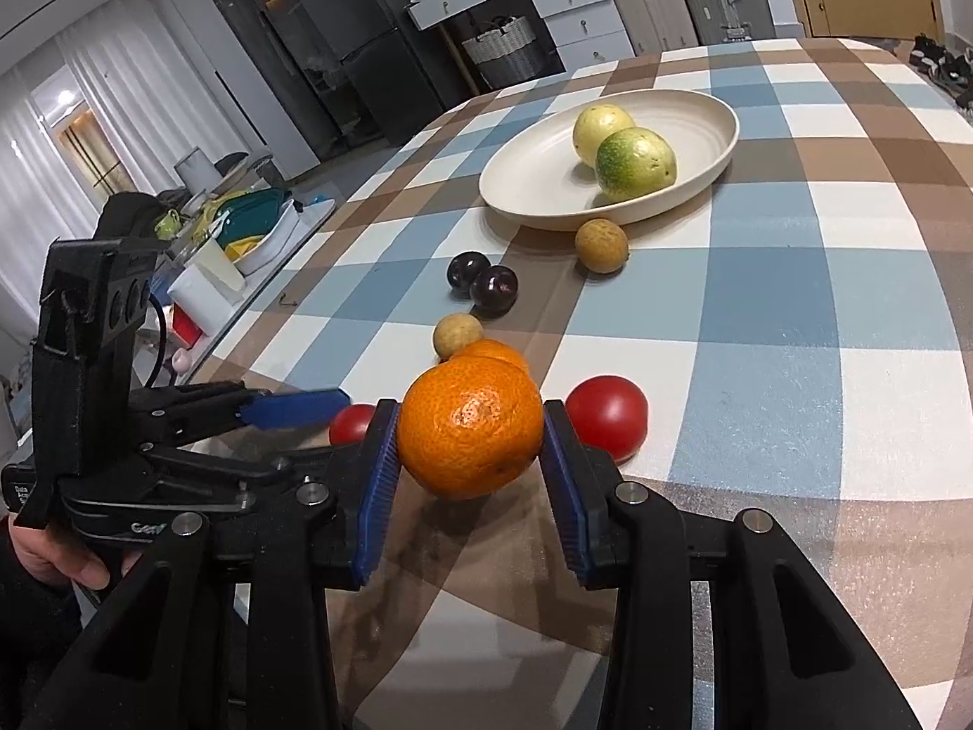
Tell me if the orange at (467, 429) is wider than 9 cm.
nope
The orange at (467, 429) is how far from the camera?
10 cm
